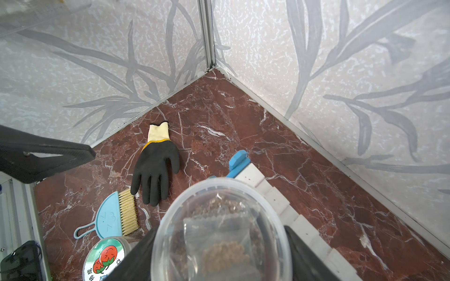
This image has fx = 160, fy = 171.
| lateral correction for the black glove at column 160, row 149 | left |
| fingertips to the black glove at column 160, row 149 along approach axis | 349 mm |
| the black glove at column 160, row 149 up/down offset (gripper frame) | 143 mm down |
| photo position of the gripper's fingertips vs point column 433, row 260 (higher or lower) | higher |
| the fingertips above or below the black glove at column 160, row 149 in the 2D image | below |
